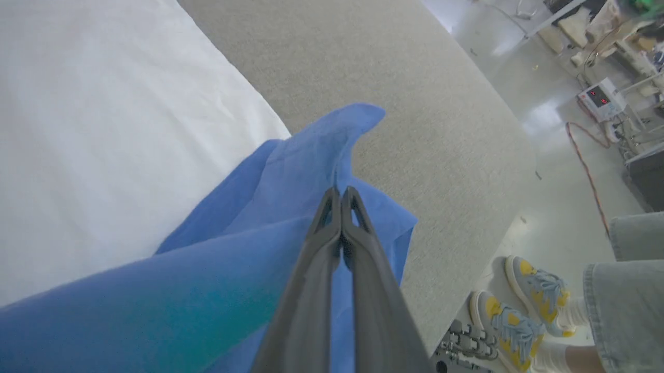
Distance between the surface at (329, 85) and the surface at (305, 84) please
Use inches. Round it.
1 inch
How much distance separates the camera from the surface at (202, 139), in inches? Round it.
7 inches
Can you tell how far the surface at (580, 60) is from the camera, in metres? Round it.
2.19 metres
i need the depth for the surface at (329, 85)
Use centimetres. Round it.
26 centimetres
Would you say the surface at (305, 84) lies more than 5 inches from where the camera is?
Yes
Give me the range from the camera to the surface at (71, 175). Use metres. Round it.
0.15 metres
